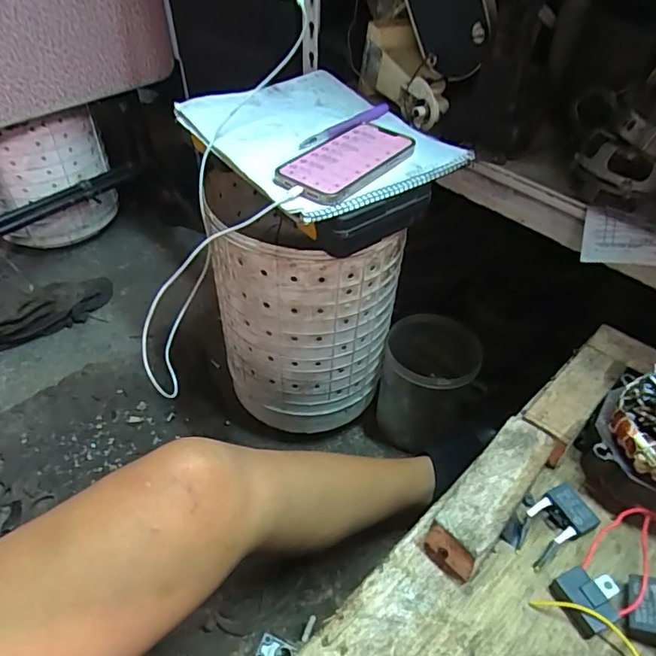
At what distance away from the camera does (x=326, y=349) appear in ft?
2.130

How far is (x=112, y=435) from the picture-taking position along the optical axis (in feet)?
2.629

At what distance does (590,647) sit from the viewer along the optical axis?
0.328m

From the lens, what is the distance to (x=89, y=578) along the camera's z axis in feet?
1.190

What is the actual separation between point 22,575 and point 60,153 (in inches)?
33.89

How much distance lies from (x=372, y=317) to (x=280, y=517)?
281 millimetres

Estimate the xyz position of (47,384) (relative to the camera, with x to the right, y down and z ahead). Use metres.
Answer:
(-0.478, 0.097, 0.870)

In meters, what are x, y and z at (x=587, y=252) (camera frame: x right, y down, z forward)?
(0.263, -0.076, 0.516)

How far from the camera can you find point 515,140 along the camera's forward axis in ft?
2.001

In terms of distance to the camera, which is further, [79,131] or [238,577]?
[79,131]

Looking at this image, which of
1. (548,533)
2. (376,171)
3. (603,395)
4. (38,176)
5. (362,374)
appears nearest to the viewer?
(548,533)

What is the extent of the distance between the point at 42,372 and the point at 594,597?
892 millimetres

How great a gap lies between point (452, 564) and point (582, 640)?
0.090 m

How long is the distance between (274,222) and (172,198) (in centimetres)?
52.7

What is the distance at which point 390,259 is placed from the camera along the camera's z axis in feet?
1.954

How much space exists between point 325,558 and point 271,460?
9.78 inches

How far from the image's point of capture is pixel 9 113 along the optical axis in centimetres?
82.2

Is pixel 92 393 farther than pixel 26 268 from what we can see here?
No

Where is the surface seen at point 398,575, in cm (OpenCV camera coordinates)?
(4.9, 17.3, 35.7)

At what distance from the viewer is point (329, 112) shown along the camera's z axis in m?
0.645

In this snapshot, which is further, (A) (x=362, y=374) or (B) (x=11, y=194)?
(B) (x=11, y=194)

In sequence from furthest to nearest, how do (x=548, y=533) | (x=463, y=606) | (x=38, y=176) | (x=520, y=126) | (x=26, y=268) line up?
(x=26, y=268)
(x=38, y=176)
(x=520, y=126)
(x=548, y=533)
(x=463, y=606)

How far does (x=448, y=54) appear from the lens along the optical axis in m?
0.618
